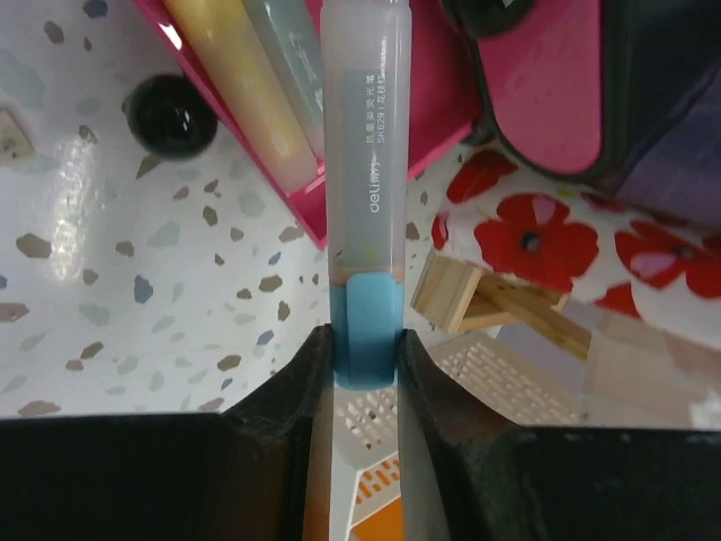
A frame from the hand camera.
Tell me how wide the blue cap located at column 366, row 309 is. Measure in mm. 19 millimetres.
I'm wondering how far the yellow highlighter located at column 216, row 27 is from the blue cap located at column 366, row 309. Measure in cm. 11 centimetres.
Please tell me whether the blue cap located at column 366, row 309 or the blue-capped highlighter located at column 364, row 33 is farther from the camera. The blue cap.
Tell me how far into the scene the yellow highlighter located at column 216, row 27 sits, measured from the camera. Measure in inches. 6 inches.
